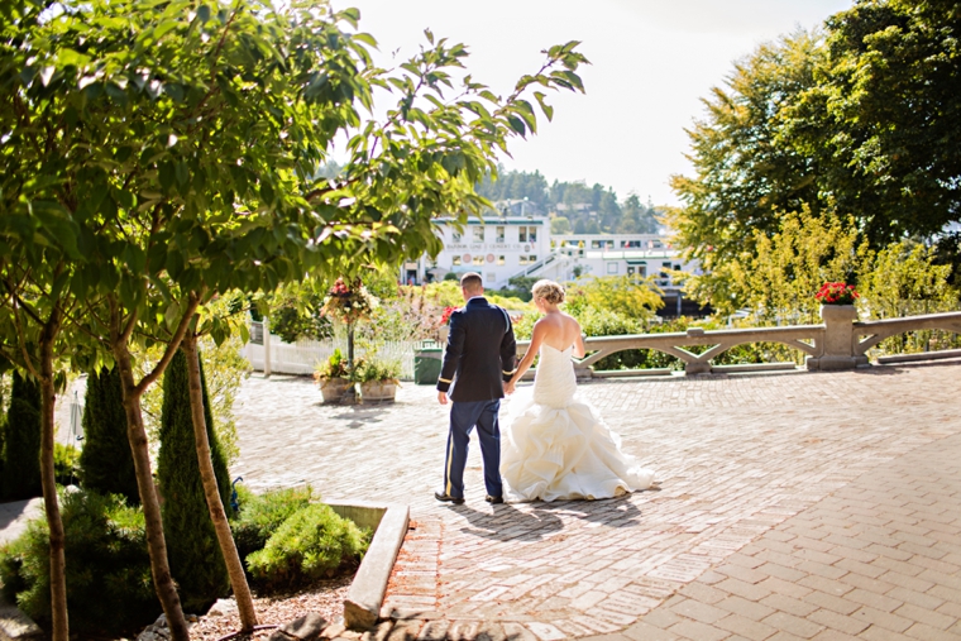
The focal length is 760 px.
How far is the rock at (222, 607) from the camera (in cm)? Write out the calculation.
Endpoints: (206, 614), (238, 614)
True size ≈ 21.9 cm
Size in pixels = 238 - 206 = 32 px
Distance from the camera = focal length * true size / size in pixels = 760 * 21.9 / 32 = 520.1 cm
